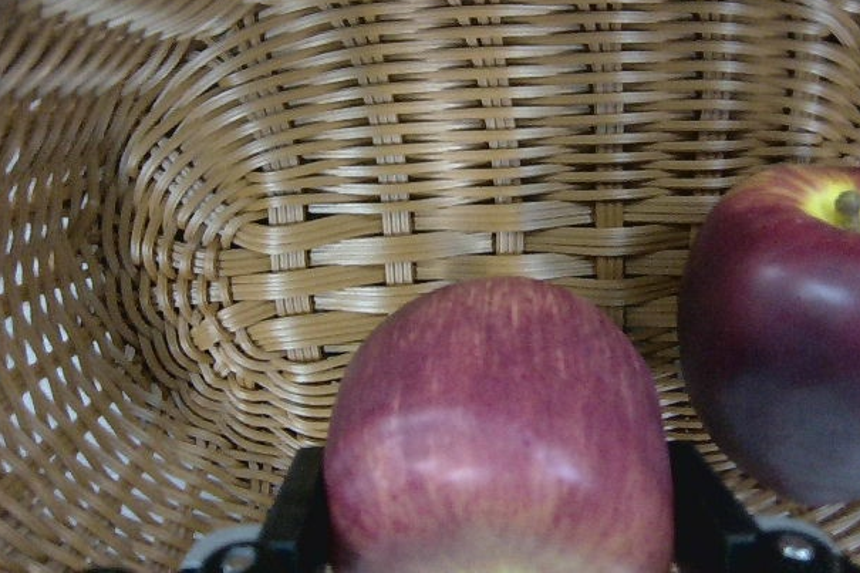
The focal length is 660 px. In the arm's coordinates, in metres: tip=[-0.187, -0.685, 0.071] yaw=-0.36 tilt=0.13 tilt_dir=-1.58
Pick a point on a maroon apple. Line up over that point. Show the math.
Maroon apple: pixel (495, 441)
Going straight down, the gripper lands at: (471, 365)
Gap right in the image ≈ -0.003 m
Gap up in the image ≈ 0.031 m (as if seen from straight overhead; perspective puts the point's pixel below the landing spot)
Image right, in the arm's axes = (cos(yaw), sin(yaw)) = (cos(-0.36), sin(-0.36)) = (0.936, -0.352)
Image up, in the arm's axes = (-sin(yaw), cos(yaw)) = (0.352, 0.936)
Move = gap right * image right + gap up * image up = -0.003 * (0.936, -0.352) + 0.031 * (0.352, 0.936) = (0.008, 0.030) m
New position = tip + move = (-0.187, -0.685) + (0.008, 0.030) = (-0.179, -0.655) m
Distance to move = sqrt(0.008^2 + 0.030^2) = 0.031 m
Already lined up (within 0.02 m)? 0.031 >= 0.02, so no
